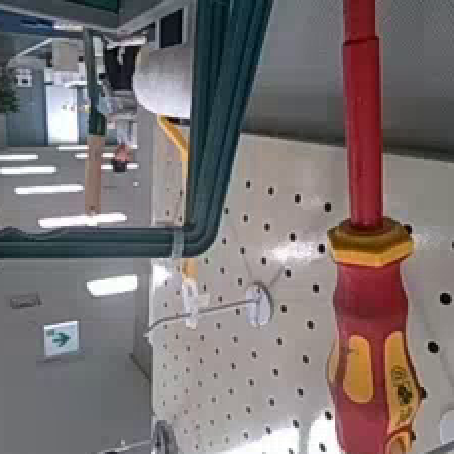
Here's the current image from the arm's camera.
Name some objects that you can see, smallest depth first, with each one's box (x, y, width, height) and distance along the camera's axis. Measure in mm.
metal pegboard hook: [145, 282, 129, 55]; 363 mm
green exit sign: [42, 321, 39, 38]; 2963 mm

